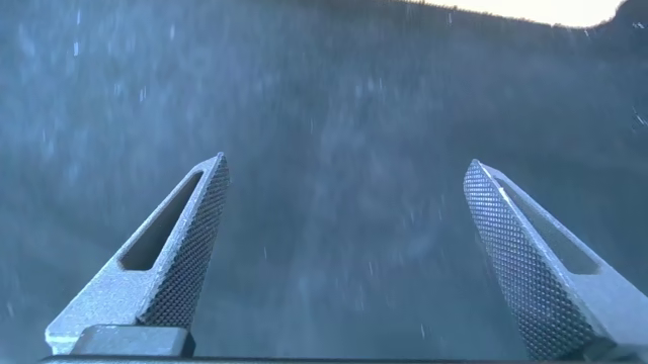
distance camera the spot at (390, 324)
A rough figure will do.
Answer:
Approximately 29 cm.
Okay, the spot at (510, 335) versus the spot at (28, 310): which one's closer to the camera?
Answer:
Looks like the spot at (510, 335).
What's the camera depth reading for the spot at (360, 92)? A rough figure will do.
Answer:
I'd say 31 cm.
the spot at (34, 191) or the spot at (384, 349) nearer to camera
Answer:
The nearer one is the spot at (384, 349).
